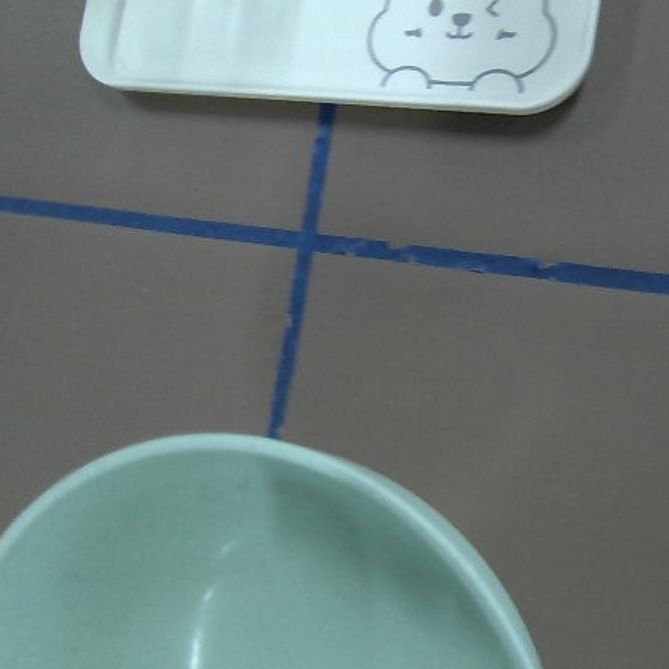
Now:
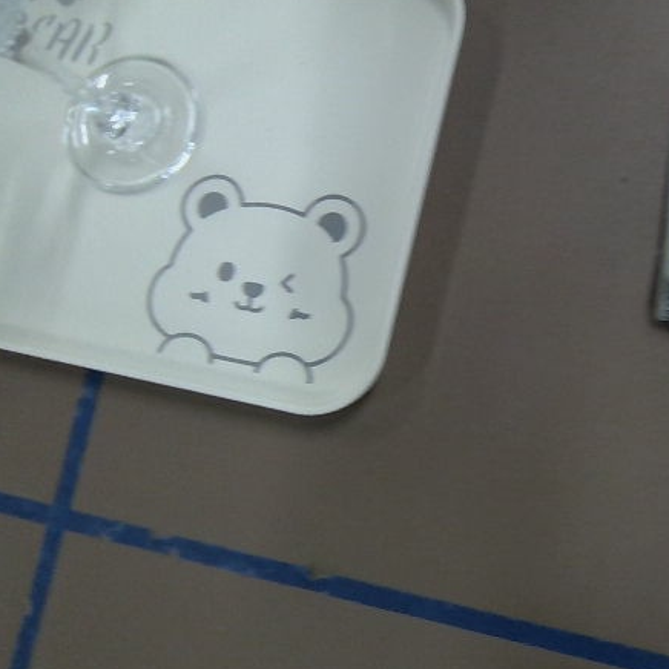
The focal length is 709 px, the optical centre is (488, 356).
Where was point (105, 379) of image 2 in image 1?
[336, 119]
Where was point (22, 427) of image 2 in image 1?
[269, 170]
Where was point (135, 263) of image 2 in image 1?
[355, 13]
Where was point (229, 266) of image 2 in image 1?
[438, 2]
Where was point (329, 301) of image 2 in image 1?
[532, 18]
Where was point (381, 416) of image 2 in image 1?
[590, 114]
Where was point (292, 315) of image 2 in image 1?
[499, 35]
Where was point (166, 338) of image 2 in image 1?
[387, 73]
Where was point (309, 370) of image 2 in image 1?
[519, 81]
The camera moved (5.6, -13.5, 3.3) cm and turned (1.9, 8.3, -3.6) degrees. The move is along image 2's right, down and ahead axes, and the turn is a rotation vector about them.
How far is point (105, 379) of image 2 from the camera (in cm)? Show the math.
Same point in image 1: (336, 119)
Lens distortion: small
With the camera's turn undone = (336, 119) rotated by (-1.9, -8.3, 3.6) degrees = (242, 123)
Shift in y = 123 - 379 = -256 px
Pixels from centre = 123 - 356 = -233 px
Depth = (focal length * move down - pixels from centre * move ahead) / shift = (709 * (-13.5) - (-233) * 3.3) / (-256) = (-9571.5 - (-768.9)) / (-256) = -8802.6 / (-256) = 34.4 cm
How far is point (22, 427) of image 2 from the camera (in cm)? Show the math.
Same point in image 1: (269, 170)
Lens distortion: small
With the camera's turn undone = (269, 170) rotated by (-1.9, -8.3, 3.6) degrees = (165, 168)
Shift in y = 168 - 427 = -259 px
Pixels from centre = 168 - 356 = -188 px
Depth = (focal length * move down - pixels from centre * move ahead) / shift = (709 * (-13.5) - (-188) * 3.3) / (-259) = (-9571.5 - (-620.4)) / (-259) = -8951.1 / (-259) = 34.6 cm
